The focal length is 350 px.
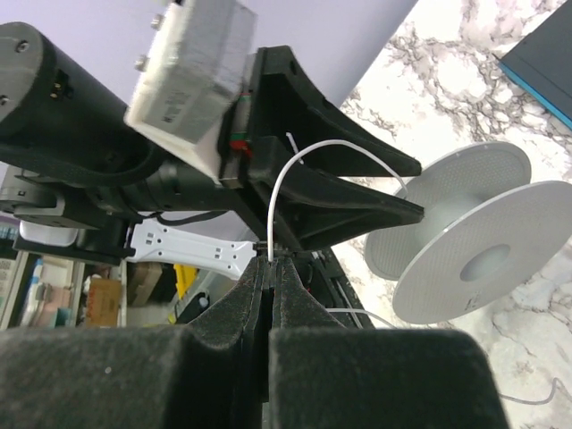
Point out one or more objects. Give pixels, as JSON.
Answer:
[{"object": "cable", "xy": [275, 191]}]

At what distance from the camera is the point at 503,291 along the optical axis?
40.1cm

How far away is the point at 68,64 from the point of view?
0.15m

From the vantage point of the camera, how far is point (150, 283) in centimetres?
264.3

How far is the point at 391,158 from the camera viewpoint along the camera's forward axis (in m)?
0.22

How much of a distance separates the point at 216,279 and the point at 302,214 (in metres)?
0.78

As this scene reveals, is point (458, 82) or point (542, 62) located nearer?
point (542, 62)

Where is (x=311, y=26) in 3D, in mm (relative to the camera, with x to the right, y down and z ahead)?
(44, -364, 667)

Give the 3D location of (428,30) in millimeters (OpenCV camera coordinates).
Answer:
(247, -327, 612)

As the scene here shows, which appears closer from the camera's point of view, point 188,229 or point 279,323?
point 279,323

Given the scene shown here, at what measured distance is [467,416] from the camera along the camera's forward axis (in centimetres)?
2.8

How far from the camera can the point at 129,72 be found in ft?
2.00

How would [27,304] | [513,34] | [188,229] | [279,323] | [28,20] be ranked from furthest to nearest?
1. [27,304]
2. [188,229]
3. [28,20]
4. [513,34]
5. [279,323]

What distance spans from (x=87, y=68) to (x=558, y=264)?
733 millimetres

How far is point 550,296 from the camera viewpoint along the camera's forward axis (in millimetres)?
376

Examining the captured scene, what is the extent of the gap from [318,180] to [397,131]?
478mm

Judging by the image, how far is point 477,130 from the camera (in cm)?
49.1

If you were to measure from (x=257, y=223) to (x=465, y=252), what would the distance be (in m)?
0.21
